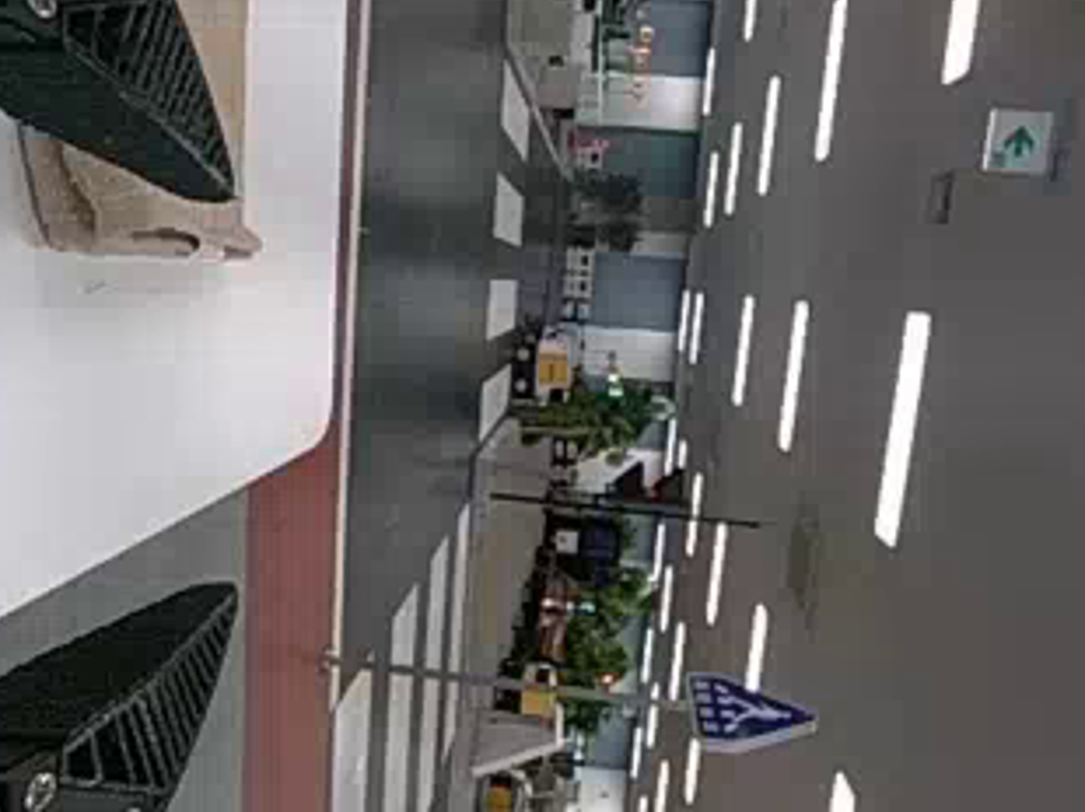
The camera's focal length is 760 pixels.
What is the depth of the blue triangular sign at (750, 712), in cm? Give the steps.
Real span ≈ 47.2 cm
Opposite edges: (694, 712), (810, 712)
Span in the image = 810 - 694 = 116 px
Depth = focal length * real span / span in the image = 760 * 47.2 / 116 = 309.2 cm
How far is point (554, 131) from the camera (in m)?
10.90
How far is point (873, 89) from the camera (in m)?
5.17
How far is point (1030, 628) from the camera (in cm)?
278.3
